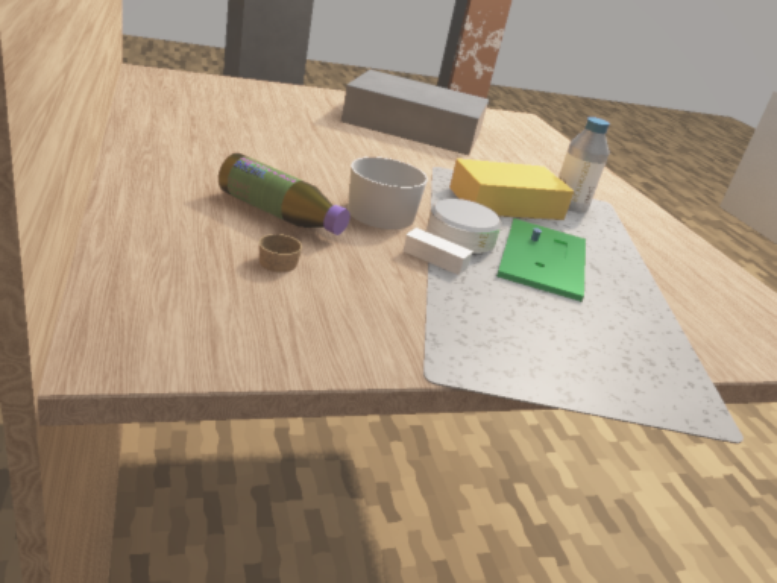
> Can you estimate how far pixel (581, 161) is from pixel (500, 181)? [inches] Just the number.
5.3
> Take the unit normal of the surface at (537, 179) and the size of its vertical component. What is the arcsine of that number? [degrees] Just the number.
90
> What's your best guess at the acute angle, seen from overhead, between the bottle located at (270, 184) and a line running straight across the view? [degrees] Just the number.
32
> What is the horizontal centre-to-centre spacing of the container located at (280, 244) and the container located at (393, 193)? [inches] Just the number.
7.8
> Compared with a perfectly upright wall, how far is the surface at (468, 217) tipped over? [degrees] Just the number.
89
